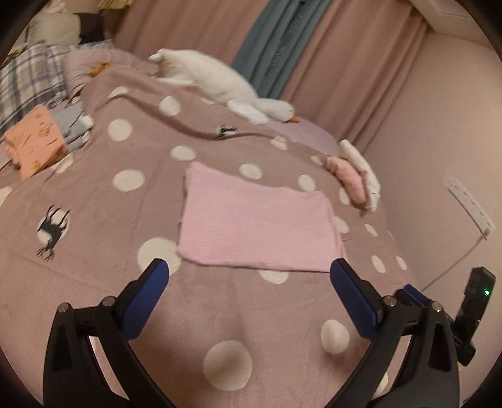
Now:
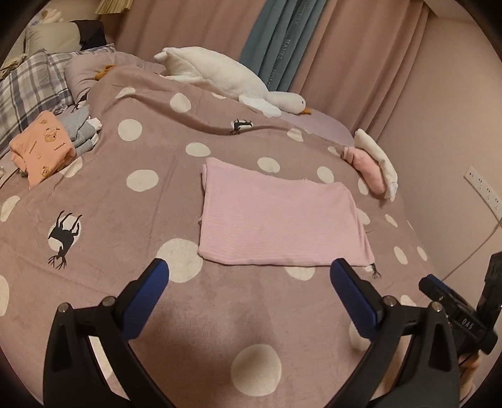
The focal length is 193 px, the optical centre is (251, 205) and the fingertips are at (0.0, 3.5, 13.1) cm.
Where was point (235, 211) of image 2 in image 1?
[214, 214]
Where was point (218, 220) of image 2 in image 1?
[197, 222]
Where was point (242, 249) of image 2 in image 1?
[218, 251]
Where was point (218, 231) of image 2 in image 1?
[197, 232]
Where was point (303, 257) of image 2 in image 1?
[277, 262]
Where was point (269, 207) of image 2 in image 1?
[247, 213]
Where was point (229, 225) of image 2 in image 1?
[208, 228]
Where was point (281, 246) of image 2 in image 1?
[256, 250]
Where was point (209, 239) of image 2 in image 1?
[188, 240]
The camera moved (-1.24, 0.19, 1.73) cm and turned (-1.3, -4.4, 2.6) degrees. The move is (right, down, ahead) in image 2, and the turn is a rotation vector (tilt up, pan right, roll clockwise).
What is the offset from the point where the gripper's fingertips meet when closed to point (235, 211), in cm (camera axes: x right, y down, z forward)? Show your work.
Same point in image 1: (214, 214)
Lens distortion: small
Corrected for the turn = (214, 214) rotated by (1.3, 4.4, -2.6) degrees = (230, 211)
Parallax in x = 230 − 235 = -5 px, too small to triangulate
Estimated depth ≈ 32.5 cm
Right of the camera = (x − centre x) × depth / focal length = (235 − 251) × 32.5 / 193 = -2.7 cm
Down from the camera = (y − centre y) × depth / focal length = (211 − 205) × 32.5 / 193 = 1.0 cm
Offset = (right, down, depth) − fingertips = (-2.7, 1.0, 32.5) − (0.0, 3.5, 13.1) = (-2.7, -2.5, 19.4) cm
Between the fingers? no
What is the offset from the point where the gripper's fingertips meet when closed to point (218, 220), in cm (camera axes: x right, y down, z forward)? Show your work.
Same point in image 1: (197, 222)
Lens distortion: small
Corrected for the turn = (197, 222) rotated by (1.3, 4.4, -2.6) degrees = (213, 219)
Parallax in x = 213 − 218 = -5 px, too small to triangulate
Estimated depth ≈ 29.8 cm
Right of the camera ≈ -5.3 cm
Down from the camera ≈ 2.3 cm
Offset = (right, down, depth) − fingertips = (-5.3, 2.3, 29.8) − (0.0, 3.5, 13.1) = (-5.3, -1.2, 16.7) cm
Between the fingers? no
